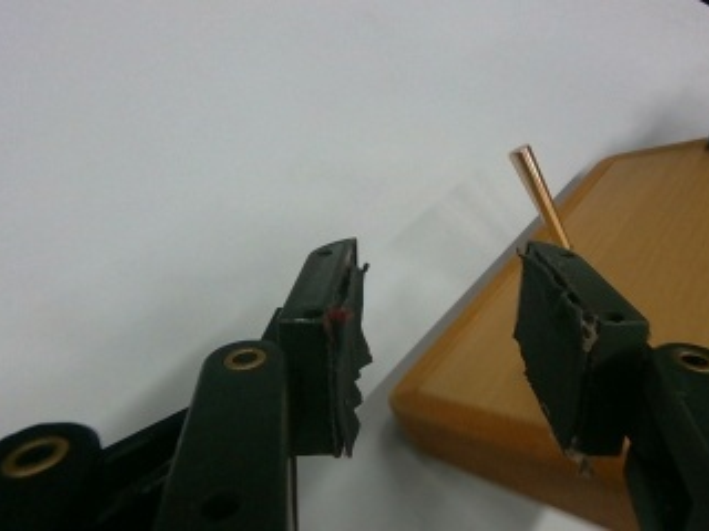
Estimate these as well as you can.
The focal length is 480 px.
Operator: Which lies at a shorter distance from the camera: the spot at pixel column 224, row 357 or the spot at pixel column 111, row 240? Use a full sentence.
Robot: Weighing the spot at pixel column 224, row 357 against the spot at pixel column 111, row 240 for camera distance, the nearer is the spot at pixel column 224, row 357.
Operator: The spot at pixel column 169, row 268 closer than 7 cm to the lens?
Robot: No.
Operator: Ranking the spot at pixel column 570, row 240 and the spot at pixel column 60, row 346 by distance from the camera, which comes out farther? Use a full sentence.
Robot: From the camera's viewpoint, the farther of the spot at pixel column 570, row 240 and the spot at pixel column 60, row 346 is the spot at pixel column 570, row 240.
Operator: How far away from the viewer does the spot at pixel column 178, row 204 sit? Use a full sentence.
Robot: From where the picture was taken, the spot at pixel column 178, row 204 is about 18.3 cm away.
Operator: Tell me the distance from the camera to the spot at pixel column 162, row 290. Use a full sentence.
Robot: The distance from the camera to the spot at pixel column 162, row 290 is 16.3 cm.
